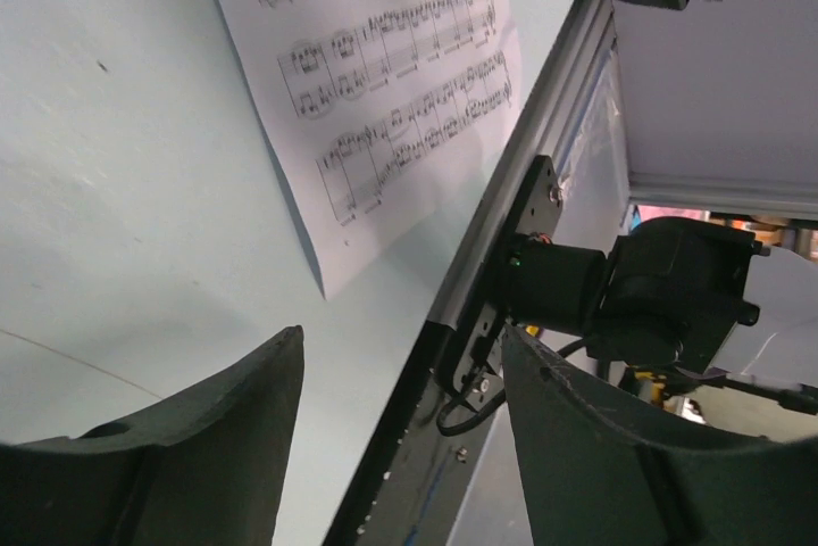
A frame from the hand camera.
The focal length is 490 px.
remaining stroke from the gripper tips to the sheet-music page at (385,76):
0.137 m.
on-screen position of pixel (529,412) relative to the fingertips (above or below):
Below.
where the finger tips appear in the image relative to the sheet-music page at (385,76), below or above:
Below.
